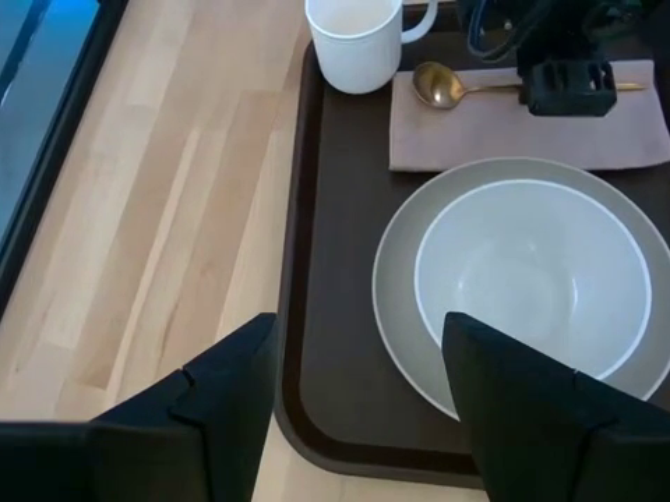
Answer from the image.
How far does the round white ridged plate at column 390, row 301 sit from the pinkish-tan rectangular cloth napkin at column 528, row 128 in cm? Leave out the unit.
21.3

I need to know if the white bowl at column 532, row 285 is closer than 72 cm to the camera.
yep

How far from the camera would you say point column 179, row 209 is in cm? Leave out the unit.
46.3

